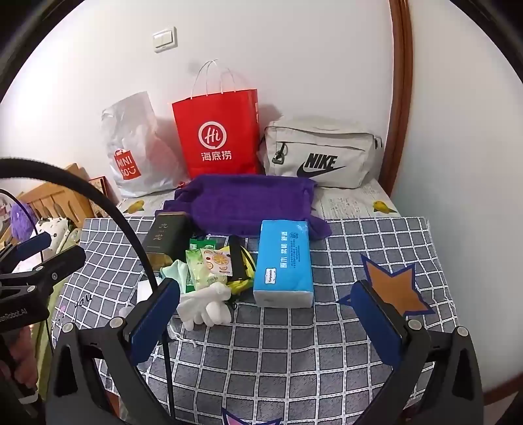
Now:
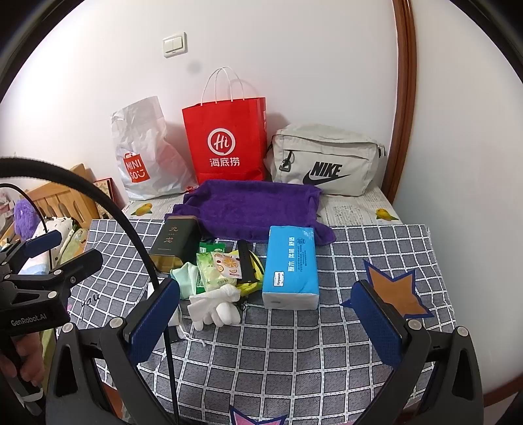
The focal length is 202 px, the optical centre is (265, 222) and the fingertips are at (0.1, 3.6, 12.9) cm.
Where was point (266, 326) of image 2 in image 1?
[258, 326]
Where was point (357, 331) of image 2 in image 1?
[355, 331]
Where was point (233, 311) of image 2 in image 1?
[224, 310]
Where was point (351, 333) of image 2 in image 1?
[348, 332]
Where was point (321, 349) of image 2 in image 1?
[316, 349]
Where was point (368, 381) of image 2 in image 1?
[366, 382]
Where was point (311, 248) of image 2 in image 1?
[305, 243]
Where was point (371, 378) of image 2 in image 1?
[369, 379]
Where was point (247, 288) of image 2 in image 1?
[238, 286]
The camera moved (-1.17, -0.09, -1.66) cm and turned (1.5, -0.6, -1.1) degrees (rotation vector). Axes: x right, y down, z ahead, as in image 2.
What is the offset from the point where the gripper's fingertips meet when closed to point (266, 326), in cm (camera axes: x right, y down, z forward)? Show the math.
In image 1: (258, 326)
Lens distortion: small
With the camera's turn undone = (258, 326) rotated by (-1.5, 0.6, 1.1) degrees = (258, 333)
Parallax in x = 258 - 266 = -8 px, too small to triangulate
Depth ~ 29.6 cm
Right of the camera ~ 0.1 cm
Down from the camera ~ 16.9 cm
Offset = (right, down, depth) - fingertips = (0.1, 16.9, 29.6) - (0.1, 3.6, 12.9) = (0.0, 13.3, 16.7) cm
If I closed now, would that point be between the fingertips? no
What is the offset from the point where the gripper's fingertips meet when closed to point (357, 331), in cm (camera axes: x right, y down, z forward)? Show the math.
In image 1: (355, 331)
Lens distortion: too large to triangulate
Depth ~ 26.4 cm
Right of the camera ~ 14.8 cm
Down from the camera ~ 17.5 cm
Offset = (right, down, depth) - fingertips = (14.8, 17.5, 26.4) - (0.1, 3.6, 12.9) = (14.7, 13.9, 13.5) cm
If I closed now, would that point be between the fingertips? no
